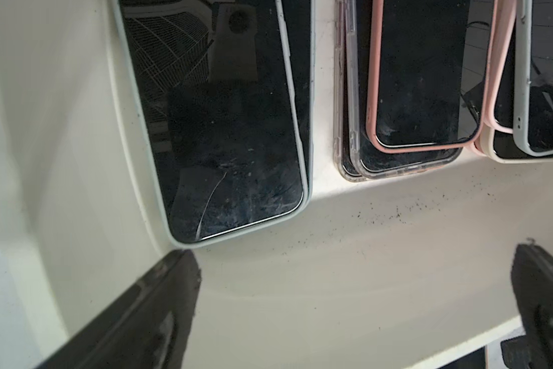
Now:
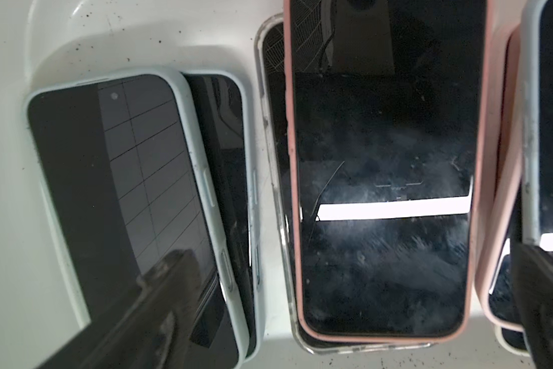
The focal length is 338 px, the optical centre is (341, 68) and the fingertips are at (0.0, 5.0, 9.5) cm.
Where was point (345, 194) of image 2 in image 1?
[412, 25]
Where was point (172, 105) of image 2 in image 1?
out of view
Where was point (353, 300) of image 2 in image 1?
[411, 116]
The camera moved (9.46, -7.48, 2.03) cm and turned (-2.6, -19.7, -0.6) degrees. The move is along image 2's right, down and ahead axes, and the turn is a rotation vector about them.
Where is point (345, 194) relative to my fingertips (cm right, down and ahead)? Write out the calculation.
Match in image 1: (412, 25)
Lens distortion: small
Without the rotation = (412, 25) rotated by (2.6, 19.7, 0.6) degrees = (550, 3)
Disparity in x = 550 - 345 = 205 px
Pixels from centre = 550 - 341 = 209 px
Depth = (focal length * move right - pixels from centre * move ahead) / disparity = (338 * 9.46 - 209 * 2.03) / 205 = (3197.48 - 424.27) / 205 = 2773.21 / 205 = 13.5 cm
Right of the camera ≈ 0.1 cm
Down from the camera ≈ 4.8 cm
Offset = (right, down, depth) - fingertips = (0.1, 4.8, 13.5) - (0.0, 5.0, 9.5) = (0.1, -0.2, 4.0) cm
Between the fingers? no
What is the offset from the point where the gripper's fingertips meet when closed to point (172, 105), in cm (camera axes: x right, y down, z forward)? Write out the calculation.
Match in image 1: out of view, so can't triangulate
Estimated depth ≈ 15.0 cm
Right of the camera = (x - centre x) * depth / focal length = (172 - 341) * 15.0 / 338 = -7.5 cm
Down from the camera = (y - centre y) * depth / focal length = (105 - 68) * 15.0 / 338 = 1.6 cm
Offset = (right, down, depth) - fingertips = (-7.5, 1.6, 15.0) - (0.0, 5.0, 9.5) = (-7.5, -3.4, 5.5) cm
Between the fingers? no
